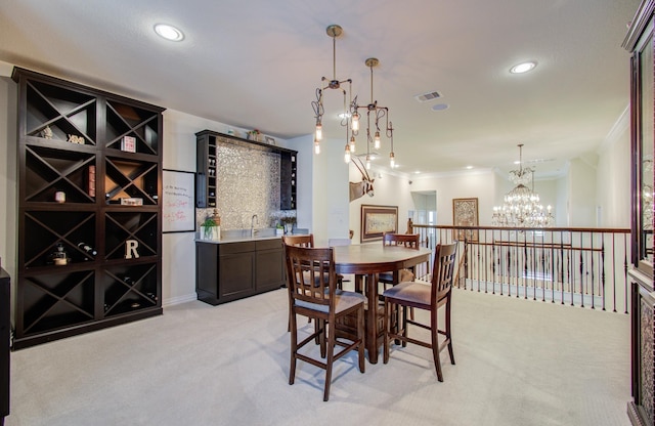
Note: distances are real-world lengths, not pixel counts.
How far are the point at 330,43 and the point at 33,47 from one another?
96.3 inches

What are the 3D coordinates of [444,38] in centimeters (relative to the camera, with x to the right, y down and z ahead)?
(90, -135, 226)

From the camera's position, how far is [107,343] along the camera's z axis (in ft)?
9.02

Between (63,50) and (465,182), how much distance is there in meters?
8.81

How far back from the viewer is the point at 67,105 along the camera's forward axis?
10.3 feet

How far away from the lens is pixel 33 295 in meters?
2.91

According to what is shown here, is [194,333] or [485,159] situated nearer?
[194,333]

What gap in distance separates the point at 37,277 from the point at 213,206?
1915mm

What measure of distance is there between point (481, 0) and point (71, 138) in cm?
383

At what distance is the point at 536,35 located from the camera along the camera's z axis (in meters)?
2.21

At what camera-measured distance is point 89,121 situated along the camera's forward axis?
3232 millimetres

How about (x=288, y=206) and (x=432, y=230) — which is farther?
(x=432, y=230)

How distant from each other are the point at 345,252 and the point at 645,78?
7.56ft

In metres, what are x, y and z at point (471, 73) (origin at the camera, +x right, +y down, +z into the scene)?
(1.38, -1.34, 2.82)

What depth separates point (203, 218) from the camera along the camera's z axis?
422cm

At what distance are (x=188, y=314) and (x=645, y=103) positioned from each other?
438 centimetres

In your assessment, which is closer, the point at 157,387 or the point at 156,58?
the point at 157,387

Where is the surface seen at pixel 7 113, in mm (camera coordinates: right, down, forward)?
(-3022, -943, 2768)

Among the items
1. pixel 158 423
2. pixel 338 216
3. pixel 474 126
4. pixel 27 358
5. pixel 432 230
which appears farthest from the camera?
pixel 432 230

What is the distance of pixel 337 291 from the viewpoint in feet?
8.03

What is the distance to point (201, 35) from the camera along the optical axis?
224 cm

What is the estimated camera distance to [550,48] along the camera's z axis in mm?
2393

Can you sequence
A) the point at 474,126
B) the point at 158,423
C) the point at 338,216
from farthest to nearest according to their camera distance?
the point at 338,216 → the point at 474,126 → the point at 158,423
